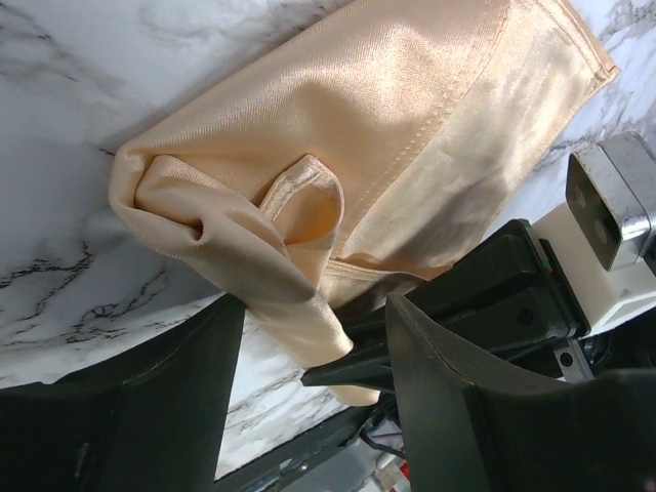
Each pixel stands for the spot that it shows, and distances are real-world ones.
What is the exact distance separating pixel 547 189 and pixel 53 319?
0.384 meters

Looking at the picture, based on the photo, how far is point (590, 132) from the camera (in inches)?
13.32

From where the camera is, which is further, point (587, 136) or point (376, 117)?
point (587, 136)

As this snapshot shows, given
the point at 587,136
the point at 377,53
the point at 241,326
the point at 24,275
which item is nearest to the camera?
the point at 24,275

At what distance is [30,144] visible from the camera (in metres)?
0.081

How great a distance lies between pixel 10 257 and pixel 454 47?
15.0 centimetres

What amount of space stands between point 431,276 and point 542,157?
0.131 m

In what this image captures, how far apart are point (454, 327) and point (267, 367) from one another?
0.342 feet

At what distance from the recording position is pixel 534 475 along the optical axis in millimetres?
48

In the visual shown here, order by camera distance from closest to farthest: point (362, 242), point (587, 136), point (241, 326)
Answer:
point (241, 326), point (362, 242), point (587, 136)

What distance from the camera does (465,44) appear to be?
0.146 m

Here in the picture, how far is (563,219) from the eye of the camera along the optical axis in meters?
0.186

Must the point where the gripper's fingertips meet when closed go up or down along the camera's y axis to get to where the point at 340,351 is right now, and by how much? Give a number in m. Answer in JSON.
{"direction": "down", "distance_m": 0.029}

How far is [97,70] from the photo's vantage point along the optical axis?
0.080 metres

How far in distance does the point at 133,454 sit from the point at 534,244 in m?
0.180

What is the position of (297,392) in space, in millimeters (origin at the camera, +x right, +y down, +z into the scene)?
(-23, 100, 284)

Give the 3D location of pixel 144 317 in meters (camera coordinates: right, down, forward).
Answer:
(-0.063, 0.022, 0.135)

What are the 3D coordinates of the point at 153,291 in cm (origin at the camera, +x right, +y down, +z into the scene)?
(-5.8, 1.3, 13.0)

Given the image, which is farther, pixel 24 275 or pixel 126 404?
pixel 24 275

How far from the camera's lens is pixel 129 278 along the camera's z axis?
0.120m

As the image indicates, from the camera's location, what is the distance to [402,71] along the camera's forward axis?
0.433 feet

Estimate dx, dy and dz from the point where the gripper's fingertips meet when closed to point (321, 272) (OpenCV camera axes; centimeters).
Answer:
(0.2, -1.0, 1.9)

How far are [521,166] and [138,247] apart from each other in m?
0.243

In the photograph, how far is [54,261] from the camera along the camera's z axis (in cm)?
10.1

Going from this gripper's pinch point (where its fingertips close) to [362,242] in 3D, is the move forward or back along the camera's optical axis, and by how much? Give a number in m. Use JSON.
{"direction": "forward", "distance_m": 0.050}

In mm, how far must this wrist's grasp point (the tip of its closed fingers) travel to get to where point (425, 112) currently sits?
85

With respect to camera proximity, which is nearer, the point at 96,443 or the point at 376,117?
the point at 96,443
